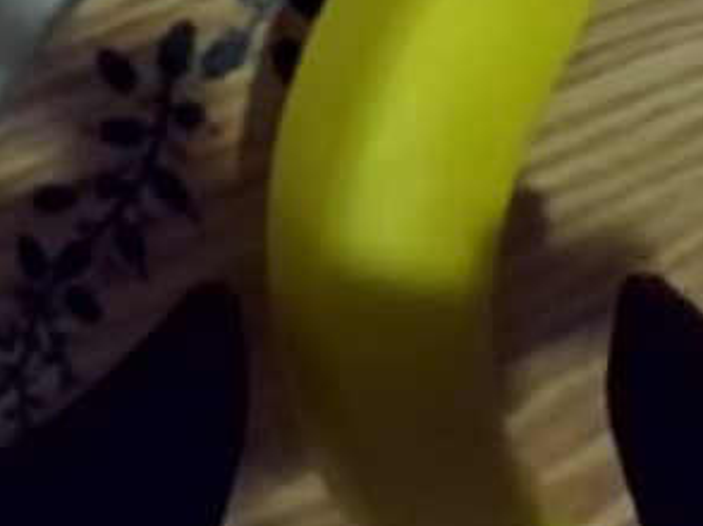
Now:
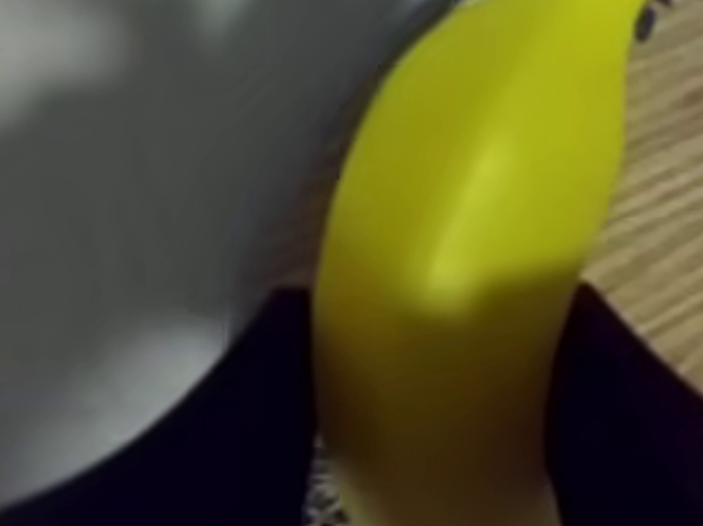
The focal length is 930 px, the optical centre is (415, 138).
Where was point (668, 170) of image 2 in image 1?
hidden
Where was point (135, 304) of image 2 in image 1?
out of view
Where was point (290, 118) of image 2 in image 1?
out of view
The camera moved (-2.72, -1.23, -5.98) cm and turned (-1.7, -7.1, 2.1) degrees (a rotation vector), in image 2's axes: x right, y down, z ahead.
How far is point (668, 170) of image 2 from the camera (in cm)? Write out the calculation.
Match in image 1: hidden, so can't triangulate
Depth by eye ≈ 22.3 cm
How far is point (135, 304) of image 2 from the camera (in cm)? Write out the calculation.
Match in image 1: out of view, so can't triangulate
Depth by eye ≈ 22.7 cm
